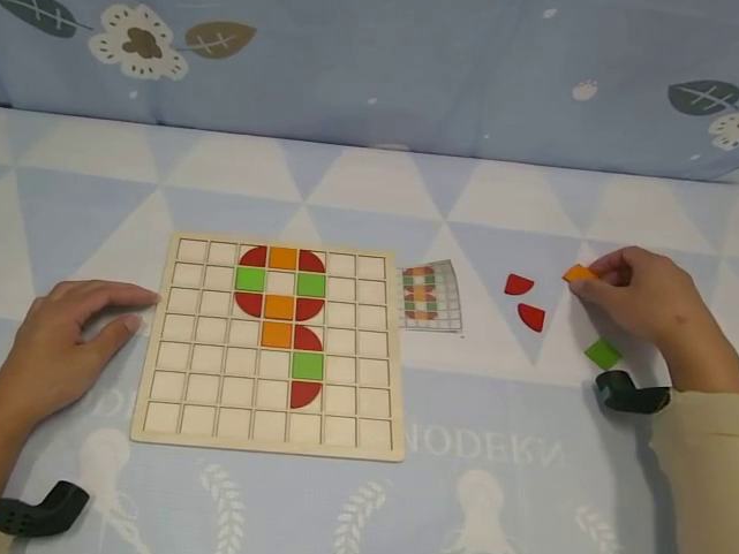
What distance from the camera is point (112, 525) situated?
38.0 cm

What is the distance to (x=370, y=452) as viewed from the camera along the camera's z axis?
17.90 inches

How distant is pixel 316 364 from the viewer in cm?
48.0

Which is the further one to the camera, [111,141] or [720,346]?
[111,141]

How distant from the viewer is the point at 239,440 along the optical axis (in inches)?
16.97

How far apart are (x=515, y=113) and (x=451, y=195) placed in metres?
0.111

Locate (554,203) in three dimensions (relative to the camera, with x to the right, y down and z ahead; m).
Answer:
(0.204, -0.092, 0.661)

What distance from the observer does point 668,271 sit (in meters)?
0.530

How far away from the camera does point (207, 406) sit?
438 millimetres

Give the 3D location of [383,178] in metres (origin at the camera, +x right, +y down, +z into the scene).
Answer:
(0.014, -0.121, 0.613)

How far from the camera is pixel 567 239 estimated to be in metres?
0.635

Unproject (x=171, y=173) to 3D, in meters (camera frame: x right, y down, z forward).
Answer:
(-0.208, -0.121, 0.548)

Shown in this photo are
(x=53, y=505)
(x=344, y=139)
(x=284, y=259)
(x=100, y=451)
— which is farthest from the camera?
(x=344, y=139)

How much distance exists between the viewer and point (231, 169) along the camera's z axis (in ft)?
1.853

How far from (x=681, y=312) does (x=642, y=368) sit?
0.092 m

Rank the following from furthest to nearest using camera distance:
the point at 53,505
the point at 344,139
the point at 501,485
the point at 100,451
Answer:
the point at 344,139
the point at 501,485
the point at 100,451
the point at 53,505

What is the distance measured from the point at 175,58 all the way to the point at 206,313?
0.894 ft

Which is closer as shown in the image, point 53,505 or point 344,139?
point 53,505

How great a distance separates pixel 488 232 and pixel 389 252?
0.121 meters

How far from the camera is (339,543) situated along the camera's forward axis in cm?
41.7

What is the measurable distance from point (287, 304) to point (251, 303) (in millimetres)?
34

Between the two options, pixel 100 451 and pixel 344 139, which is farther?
pixel 344 139

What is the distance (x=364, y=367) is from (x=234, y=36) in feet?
1.146
